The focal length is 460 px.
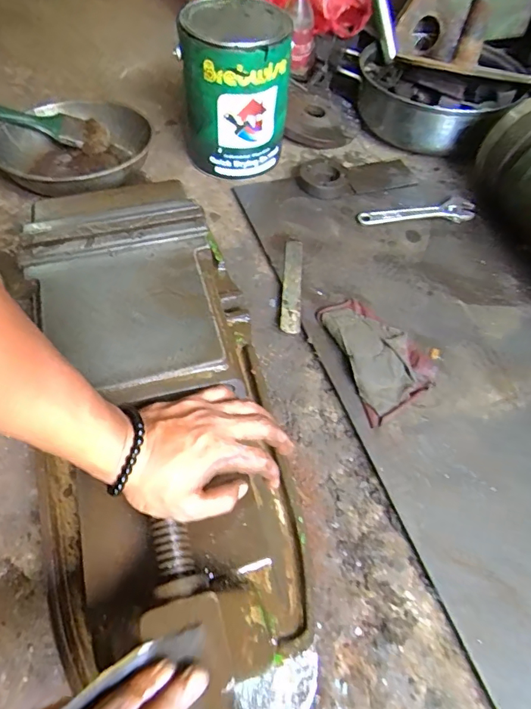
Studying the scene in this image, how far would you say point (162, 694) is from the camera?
27.4 cm

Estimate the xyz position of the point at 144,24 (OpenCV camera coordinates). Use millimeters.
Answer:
(-299, -814, 1126)

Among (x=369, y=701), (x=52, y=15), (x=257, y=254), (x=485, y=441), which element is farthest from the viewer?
(x=52, y=15)

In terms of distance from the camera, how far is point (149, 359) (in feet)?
1.381

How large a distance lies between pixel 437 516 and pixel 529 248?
44.9cm

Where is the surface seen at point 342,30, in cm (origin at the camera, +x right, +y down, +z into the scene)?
(16.6, -69.7, 98.0)

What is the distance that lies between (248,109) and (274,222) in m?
0.167

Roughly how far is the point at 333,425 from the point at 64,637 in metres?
0.335

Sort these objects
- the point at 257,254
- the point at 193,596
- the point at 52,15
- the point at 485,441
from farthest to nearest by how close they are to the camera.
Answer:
the point at 52,15
the point at 257,254
the point at 485,441
the point at 193,596

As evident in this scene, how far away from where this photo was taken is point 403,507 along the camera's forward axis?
485 mm

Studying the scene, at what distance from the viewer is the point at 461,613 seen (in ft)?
1.414

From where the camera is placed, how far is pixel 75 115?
81.3 cm

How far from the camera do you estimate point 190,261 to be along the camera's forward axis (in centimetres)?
49.1

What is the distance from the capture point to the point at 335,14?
3.161 feet

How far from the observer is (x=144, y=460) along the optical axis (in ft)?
1.114

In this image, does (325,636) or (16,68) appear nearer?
(325,636)

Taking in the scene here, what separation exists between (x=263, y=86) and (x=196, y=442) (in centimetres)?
56.2

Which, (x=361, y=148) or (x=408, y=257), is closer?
(x=408, y=257)

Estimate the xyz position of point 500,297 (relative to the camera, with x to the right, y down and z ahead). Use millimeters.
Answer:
(340, -82, 660)

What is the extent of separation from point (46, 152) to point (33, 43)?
0.489m

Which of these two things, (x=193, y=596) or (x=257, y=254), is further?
(x=257, y=254)

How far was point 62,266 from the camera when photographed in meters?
0.481

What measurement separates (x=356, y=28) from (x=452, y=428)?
0.903 m
